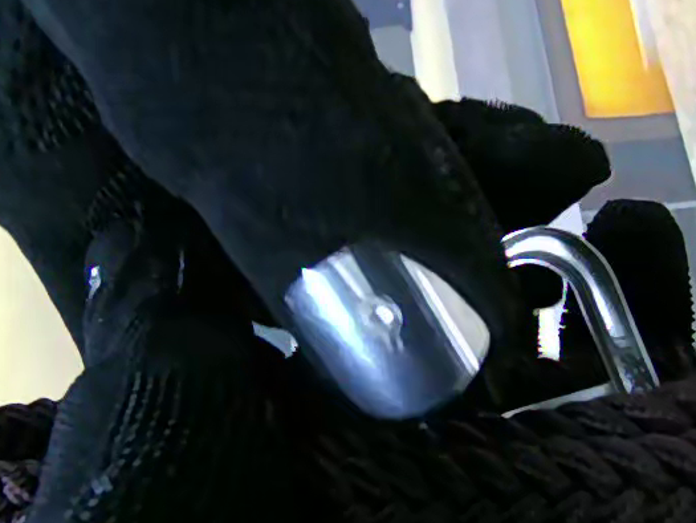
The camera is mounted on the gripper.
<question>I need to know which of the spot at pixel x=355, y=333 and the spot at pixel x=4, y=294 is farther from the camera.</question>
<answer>the spot at pixel x=4, y=294</answer>
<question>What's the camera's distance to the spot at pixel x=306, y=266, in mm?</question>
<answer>64 millimeters</answer>
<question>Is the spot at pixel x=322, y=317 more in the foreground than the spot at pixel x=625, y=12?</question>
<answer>yes</answer>
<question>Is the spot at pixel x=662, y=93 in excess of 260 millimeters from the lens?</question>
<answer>yes</answer>
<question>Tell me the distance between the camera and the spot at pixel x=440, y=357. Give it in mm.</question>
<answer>63 millimeters</answer>
